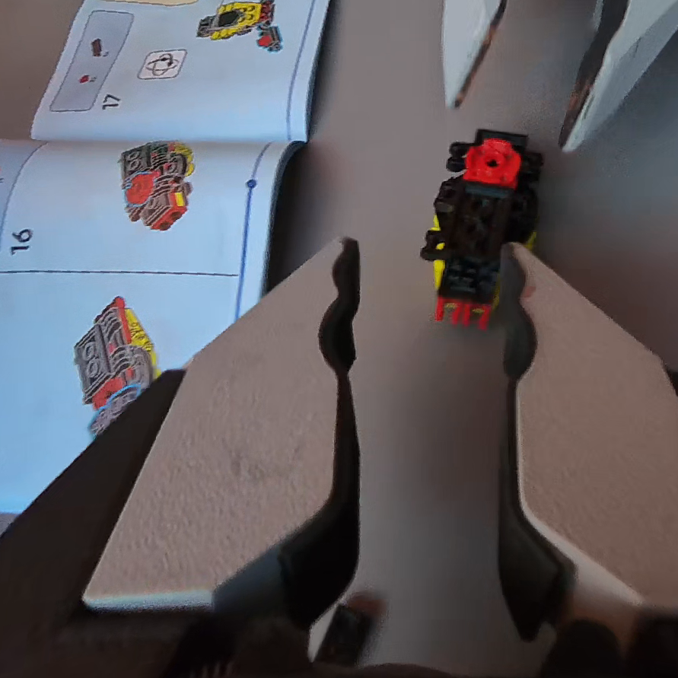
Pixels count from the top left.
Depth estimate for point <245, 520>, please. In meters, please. Approximately 0.075 m
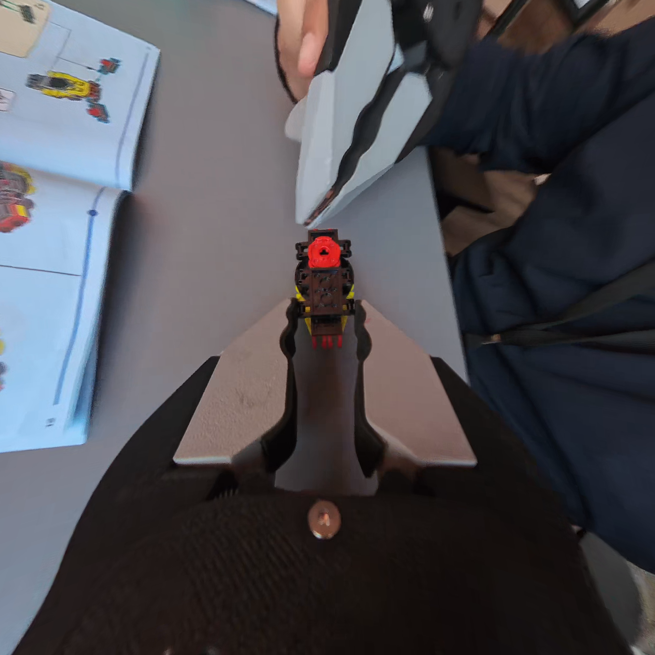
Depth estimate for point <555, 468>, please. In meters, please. Approximately 0.236 m
